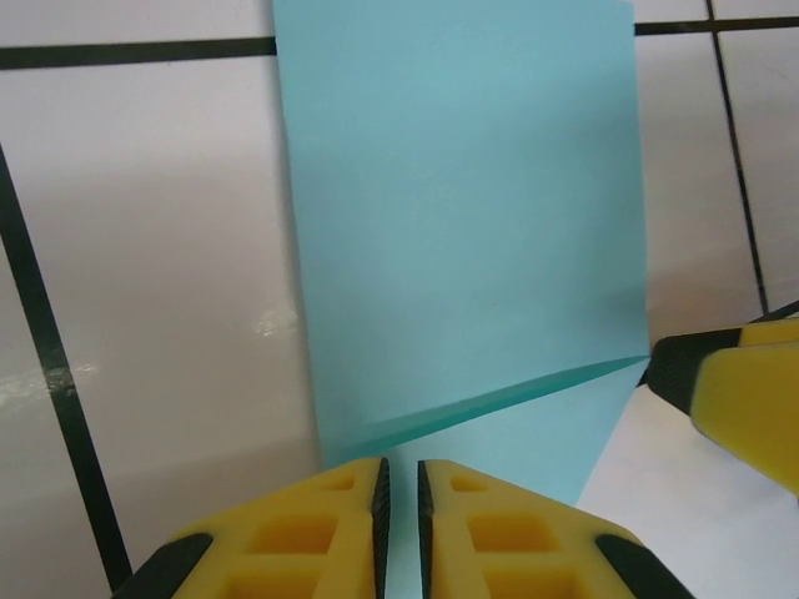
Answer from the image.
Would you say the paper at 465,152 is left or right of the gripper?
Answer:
My answer: right.
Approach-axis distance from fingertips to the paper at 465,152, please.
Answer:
56 millimeters ahead.
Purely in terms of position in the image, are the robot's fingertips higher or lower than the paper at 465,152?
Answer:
The robot's fingertips are lower in the image.
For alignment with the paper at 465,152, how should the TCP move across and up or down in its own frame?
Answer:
Shift 15 millimeters right and 51 millimeters up.
